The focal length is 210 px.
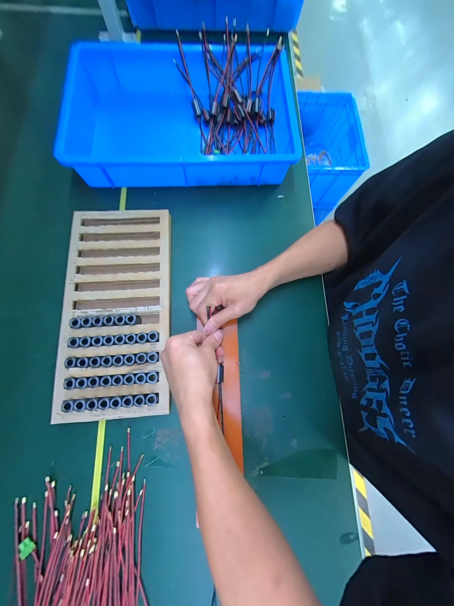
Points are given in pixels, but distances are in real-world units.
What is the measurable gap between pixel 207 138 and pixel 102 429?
1.926 feet

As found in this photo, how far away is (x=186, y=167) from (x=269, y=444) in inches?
19.48

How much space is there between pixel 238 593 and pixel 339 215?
0.460 m

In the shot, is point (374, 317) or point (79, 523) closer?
point (374, 317)

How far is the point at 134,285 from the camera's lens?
0.393 metres

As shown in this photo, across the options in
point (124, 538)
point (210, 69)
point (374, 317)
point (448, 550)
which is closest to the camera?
point (448, 550)

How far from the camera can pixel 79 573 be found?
289 mm

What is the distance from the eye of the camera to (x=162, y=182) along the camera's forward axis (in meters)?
0.423

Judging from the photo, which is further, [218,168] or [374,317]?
[218,168]

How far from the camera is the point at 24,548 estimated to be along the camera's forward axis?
296mm

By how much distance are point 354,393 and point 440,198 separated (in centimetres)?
25.4

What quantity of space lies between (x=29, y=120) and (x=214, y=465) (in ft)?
2.822

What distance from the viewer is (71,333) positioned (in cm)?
34.8

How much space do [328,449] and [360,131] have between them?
3.657 ft

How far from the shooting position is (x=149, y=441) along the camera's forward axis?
342 millimetres

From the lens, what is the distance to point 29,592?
11.38 inches

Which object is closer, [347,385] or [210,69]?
[347,385]

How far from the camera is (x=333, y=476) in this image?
0.341 metres

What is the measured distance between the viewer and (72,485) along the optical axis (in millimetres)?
323

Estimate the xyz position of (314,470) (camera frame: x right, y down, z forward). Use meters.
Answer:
(0.140, 0.266, 0.341)

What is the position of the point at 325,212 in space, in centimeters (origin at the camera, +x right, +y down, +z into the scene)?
(48.9, -44.8, 105.6)

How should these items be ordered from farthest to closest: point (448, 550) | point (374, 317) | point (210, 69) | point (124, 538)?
point (210, 69) → point (124, 538) → point (374, 317) → point (448, 550)

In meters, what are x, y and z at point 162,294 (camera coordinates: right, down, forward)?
(-0.112, -0.014, 0.371)
